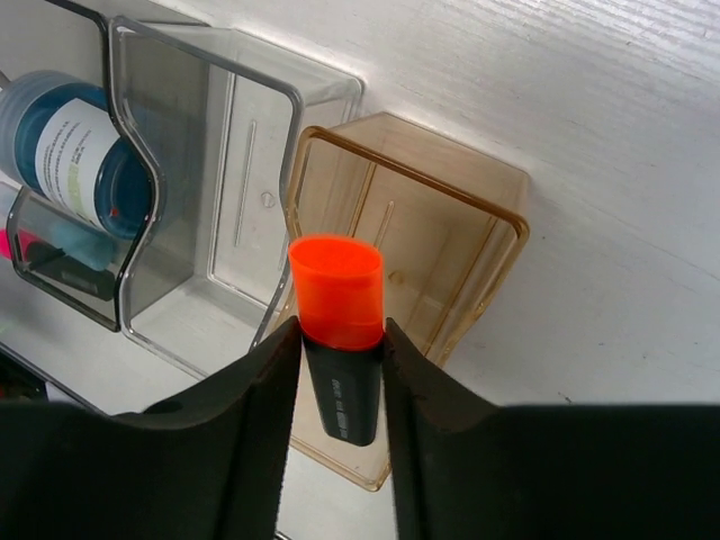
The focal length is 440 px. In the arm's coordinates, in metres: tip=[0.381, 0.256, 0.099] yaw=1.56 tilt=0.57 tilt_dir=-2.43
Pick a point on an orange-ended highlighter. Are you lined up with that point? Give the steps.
Orange-ended highlighter: at (335, 269)
Where the gripper would land: (341, 325)
Offset right in the image ≈ 0.005 m
Offset up in the image ≈ 0.028 m
Image right, in the arm's axes = (cos(yaw), sin(yaw)) = (cos(1.56), sin(1.56)) = (0.011, 1.000)
Image up, in the arm's axes = (-sin(yaw), cos(yaw)) = (-1.000, 0.011)
Move = offset right · image right + offset up · image up = 0.005 · (0.011, 1.000) + 0.028 · (-1.000, 0.011) = (-0.028, 0.005) m
Goal = tip + move = (0.381, 0.256) + (-0.028, 0.005) = (0.353, 0.261) m
Length of the move = √((-0.028)² + 0.005²) = 0.028 m
Lined up (within 0.02 m)? 0.028 ≥ 0.02, so no
